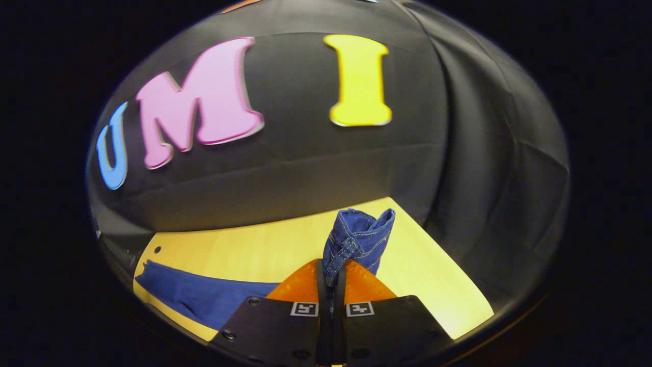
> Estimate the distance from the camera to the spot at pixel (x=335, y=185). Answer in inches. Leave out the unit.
20
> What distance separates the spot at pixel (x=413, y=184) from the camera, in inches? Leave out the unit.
24
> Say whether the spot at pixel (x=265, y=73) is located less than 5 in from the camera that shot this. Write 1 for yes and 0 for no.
0
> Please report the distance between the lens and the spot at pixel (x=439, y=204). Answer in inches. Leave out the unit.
22
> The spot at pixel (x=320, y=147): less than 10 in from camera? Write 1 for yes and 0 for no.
0
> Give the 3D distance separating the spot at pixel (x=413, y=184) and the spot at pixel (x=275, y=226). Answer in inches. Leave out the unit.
22
